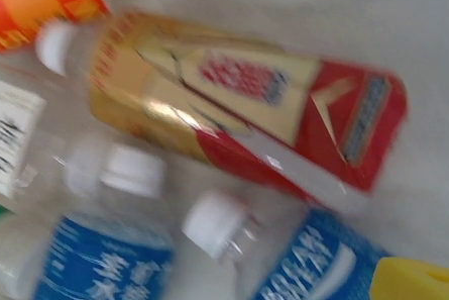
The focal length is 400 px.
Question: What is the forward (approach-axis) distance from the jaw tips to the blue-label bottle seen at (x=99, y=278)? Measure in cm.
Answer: 6.0

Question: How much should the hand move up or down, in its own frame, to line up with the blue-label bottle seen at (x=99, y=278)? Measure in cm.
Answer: down 6.2

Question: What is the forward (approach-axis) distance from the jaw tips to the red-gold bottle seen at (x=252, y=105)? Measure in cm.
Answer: 8.4

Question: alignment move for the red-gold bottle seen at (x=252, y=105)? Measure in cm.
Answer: right 3.4; up 1.0

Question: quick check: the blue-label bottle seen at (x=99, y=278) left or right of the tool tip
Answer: left

